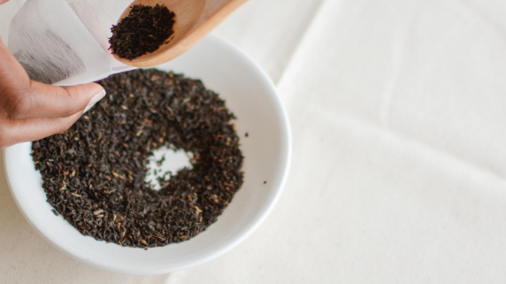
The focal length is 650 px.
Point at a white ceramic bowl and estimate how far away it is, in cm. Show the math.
Position in the image: (238, 212)
Edges: (56, 245), (284, 112)
Size in the image = sqrt((284 - 56)**2 + (245 - 112)**2) = 264 px
True size ~ 13.3 cm
Depth = focal length * true size / size in the image = 650 * 13.3 / 264 = 32.7 cm
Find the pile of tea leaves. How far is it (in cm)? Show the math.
Position in the image: (125, 152)
Edges: (47, 194), (233, 130)
Size in the image = sqrt((233 - 47)**2 + (194 - 130)**2) = 197 px
True size ~ 10.6 cm
Depth = focal length * true size / size in the image = 650 * 10.6 / 197 = 35.0 cm
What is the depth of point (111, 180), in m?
0.339
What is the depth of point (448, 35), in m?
0.427
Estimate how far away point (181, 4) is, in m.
0.303
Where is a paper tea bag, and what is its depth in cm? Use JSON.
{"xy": [69, 30], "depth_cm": 28.0}
